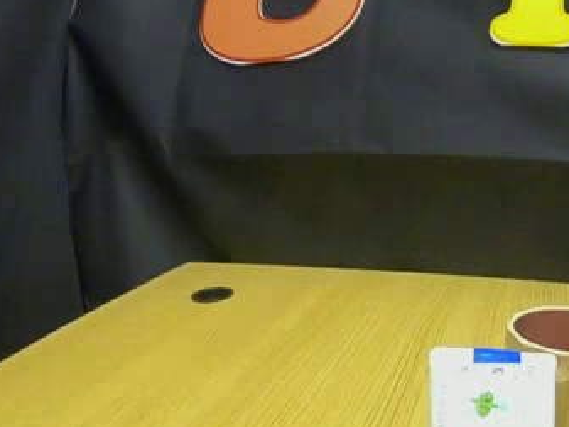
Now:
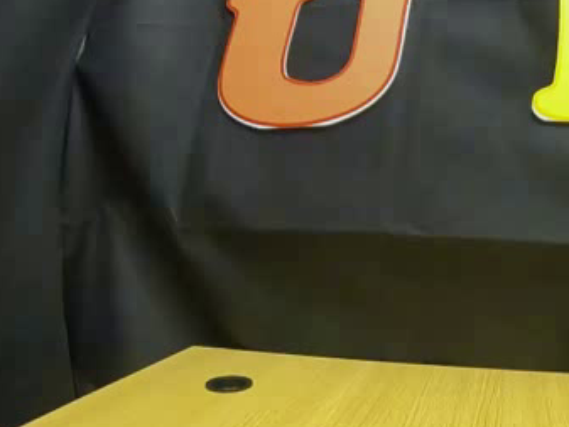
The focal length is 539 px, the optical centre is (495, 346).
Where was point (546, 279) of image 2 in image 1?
[504, 191]
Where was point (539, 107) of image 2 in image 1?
[497, 32]
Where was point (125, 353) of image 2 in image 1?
[129, 271]
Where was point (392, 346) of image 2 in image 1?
[364, 257]
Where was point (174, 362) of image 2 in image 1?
[169, 277]
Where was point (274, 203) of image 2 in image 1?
[254, 131]
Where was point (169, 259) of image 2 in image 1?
[165, 186]
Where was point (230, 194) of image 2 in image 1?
[215, 126]
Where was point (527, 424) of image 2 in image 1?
[466, 326]
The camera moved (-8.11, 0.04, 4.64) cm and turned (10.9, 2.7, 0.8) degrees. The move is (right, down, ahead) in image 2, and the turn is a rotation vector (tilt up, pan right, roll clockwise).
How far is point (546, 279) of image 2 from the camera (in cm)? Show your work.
Match in image 1: (504, 191)
Lens distortion: too large to triangulate
Depth: about 61.0 cm
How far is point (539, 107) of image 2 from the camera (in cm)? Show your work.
Match in image 1: (497, 32)
Lens distortion: too large to triangulate
Depth: about 56.3 cm
